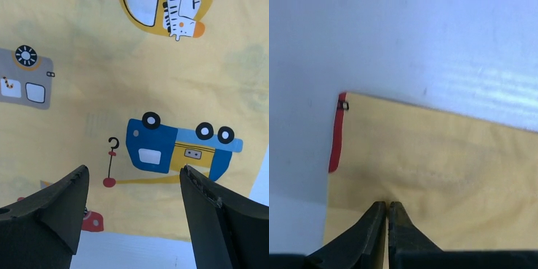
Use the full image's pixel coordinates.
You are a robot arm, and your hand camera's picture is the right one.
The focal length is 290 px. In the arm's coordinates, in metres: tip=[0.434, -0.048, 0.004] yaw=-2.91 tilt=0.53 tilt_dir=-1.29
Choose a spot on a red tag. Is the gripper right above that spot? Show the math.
Red tag: pixel (335, 139)
Spot straight below the gripper: (387, 207)
Error right in the picture ≈ -0.024 m
Error up in the picture ≈ 0.037 m
Picture right, in the arm's axes = (cos(yaw), sin(yaw)) = (cos(-2.91), sin(-2.91)) = (-0.973, -0.230)
Picture up, in the arm's axes = (-sin(yaw), cos(yaw)) = (0.230, -0.973)
Move = error right × picture right + error up × picture up = -0.024 × (-0.973, -0.230) + 0.037 × (0.230, -0.973) = (0.032, -0.030) m
New position = tip + move = (0.434, -0.048) + (0.032, -0.030) = (0.466, -0.078) m
Distance to move = √(0.032² + (-0.030)²) = 0.044 m
Lined up (within 0.02 m)? 0.044 ≥ 0.02, so no
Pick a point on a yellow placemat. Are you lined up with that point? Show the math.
Yellow placemat: pixel (491, 172)
Spot straight below the gripper: (387, 207)
Error right in the picture ≈ 0.051 m
Error up in the picture ≈ 0.021 m
Picture right, in the arm's axes = (cos(yaw), sin(yaw)) = (cos(-2.91), sin(-2.91)) = (-0.973, -0.230)
Picture up, in the arm's axes = (-sin(yaw), cos(yaw)) = (0.230, -0.973)
Move = error right × picture right + error up × picture up = 0.051 × (-0.973, -0.230) + 0.021 × (0.230, -0.973) = (-0.045, -0.032) m
New position = tip + move = (0.434, -0.048) + (-0.045, -0.032) = (0.389, -0.080) m
Distance to move = √((-0.045)² + (-0.032)²) = 0.055 m
Lined up (within 0.02 m)? 0.055 ≥ 0.02, so no
